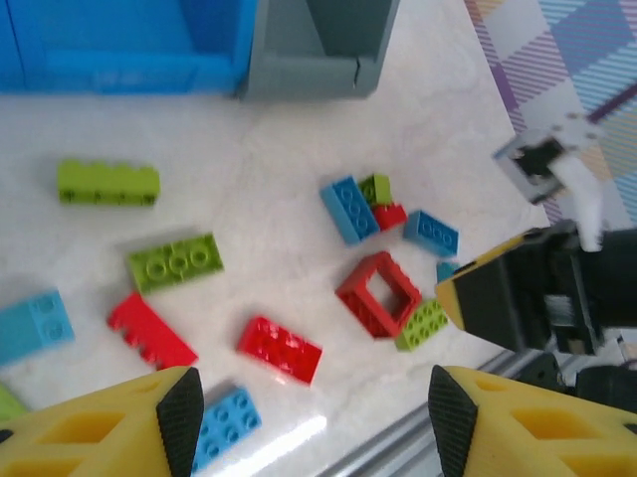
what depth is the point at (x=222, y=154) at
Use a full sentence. The distance from the camera to the point at (x=222, y=154) is 35.0 cm.
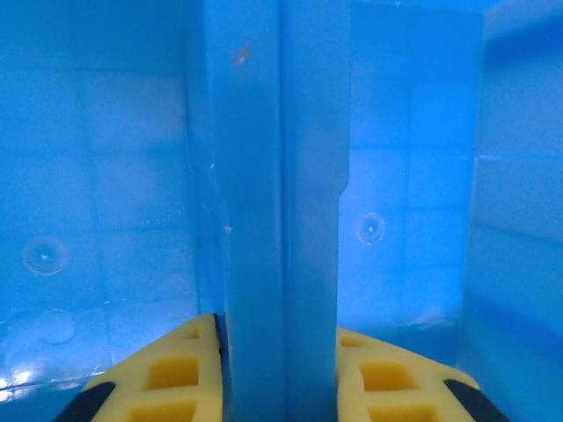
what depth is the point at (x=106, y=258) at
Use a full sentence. The distance from the camera to the point at (x=106, y=258) is 15.1 cm.
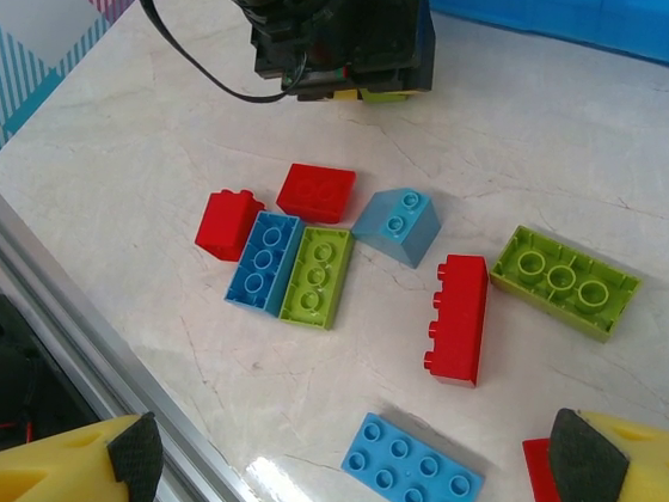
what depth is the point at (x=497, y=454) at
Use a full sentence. The distance from the camera to the point at (x=497, y=454) is 22.8 cm.
